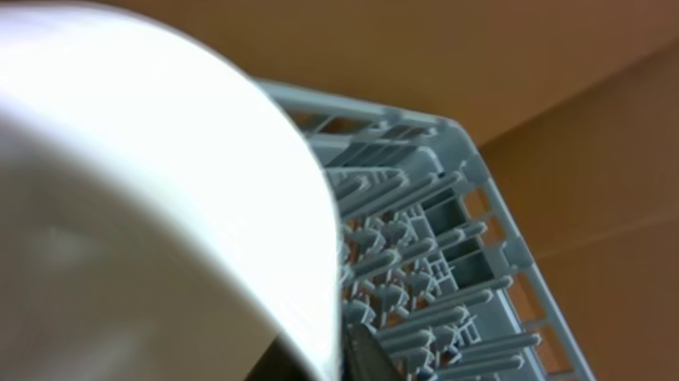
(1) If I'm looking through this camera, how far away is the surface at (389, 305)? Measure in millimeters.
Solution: 340mm
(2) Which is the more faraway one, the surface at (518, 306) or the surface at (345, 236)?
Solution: the surface at (518, 306)
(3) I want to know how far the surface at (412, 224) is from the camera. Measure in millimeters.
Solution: 426mm
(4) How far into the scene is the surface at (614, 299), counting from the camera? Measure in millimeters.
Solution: 542mm
